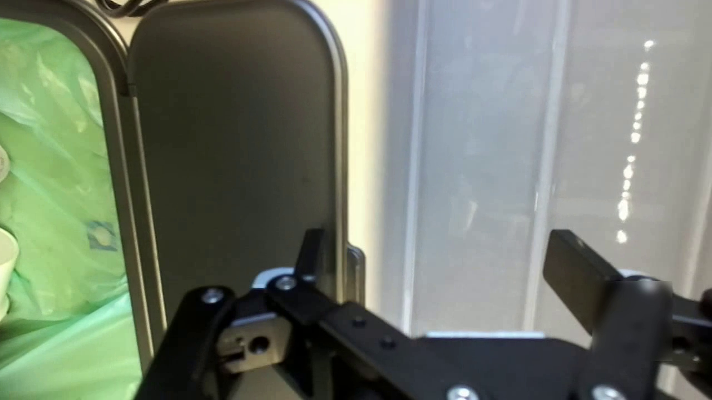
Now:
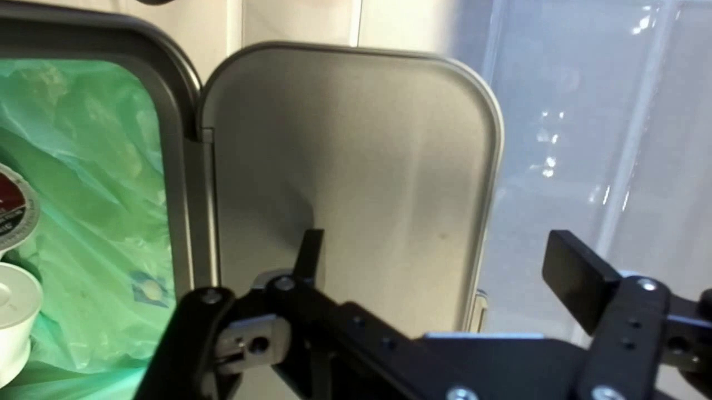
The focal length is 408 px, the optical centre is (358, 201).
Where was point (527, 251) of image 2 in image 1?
[473, 219]
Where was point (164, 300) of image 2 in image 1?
[113, 243]
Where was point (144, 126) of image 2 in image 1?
[86, 87]
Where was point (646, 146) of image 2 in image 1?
[563, 108]
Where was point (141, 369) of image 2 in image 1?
[97, 311]
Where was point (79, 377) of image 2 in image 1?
[47, 326]
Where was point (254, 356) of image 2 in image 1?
on the gripper
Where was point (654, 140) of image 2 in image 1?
[569, 102]
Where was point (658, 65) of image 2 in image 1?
[561, 34]
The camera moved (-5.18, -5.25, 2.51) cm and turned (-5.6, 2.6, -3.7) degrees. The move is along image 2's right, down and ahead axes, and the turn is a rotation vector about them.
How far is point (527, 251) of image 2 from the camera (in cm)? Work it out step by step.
In image 1: (473, 219)
Lens distortion: small
Corrected for the turn = (473, 219) rotated by (5.6, -2.6, 3.7) degrees = (453, 186)
Disparity in x = 453 - 527 = -74 px
Pixels from centre = 453 - 358 = 95 px
Depth = (focal length * move right - pixels from centre * move ahead) / disparity = (408 * (-5.18) - 95 * 2.51) / (-74) = (-2113.44 - 238.45) / (-74) = -2351.89 / (-74) = 31.8 cm
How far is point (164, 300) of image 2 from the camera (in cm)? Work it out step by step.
In image 1: (113, 243)
Lens distortion: small
Corrected for the turn = (113, 243) rotated by (5.6, -2.6, 3.7) degrees = (87, 187)
Disparity in y = 187 - 300 = -113 px
Pixels from centre = 187 - 201 = -14 px
Depth = (focal length * move down - pixels from centre * move ahead) / disparity = (408 * (-5.25) - (-14) * 2.51) / (-113) = (-2142 - (-35.14)) / (-113) = -2106.86 / (-113) = 18.6 cm
